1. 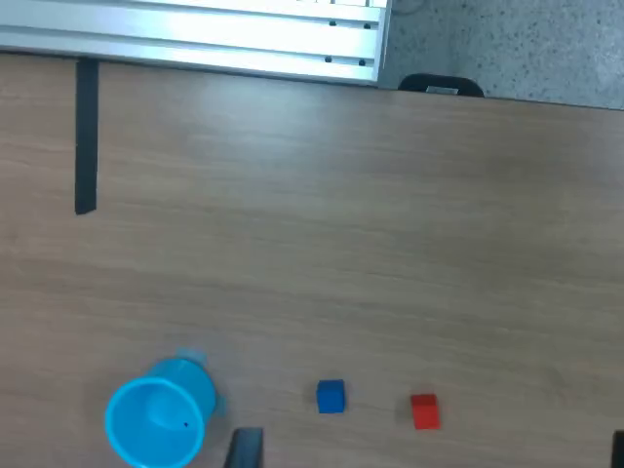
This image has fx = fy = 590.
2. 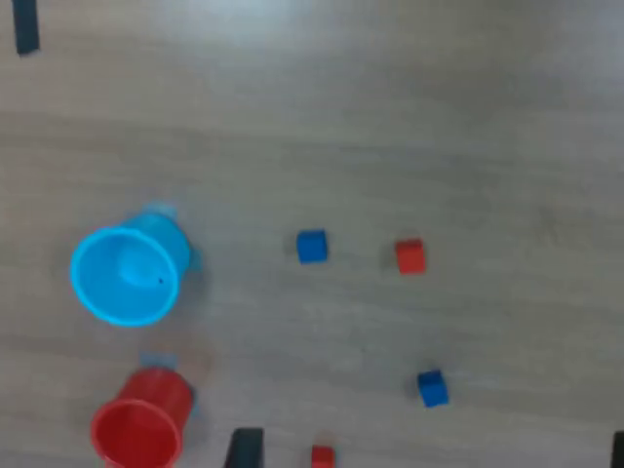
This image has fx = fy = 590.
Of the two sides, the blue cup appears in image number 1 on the left.
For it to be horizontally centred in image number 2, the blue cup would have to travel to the right.
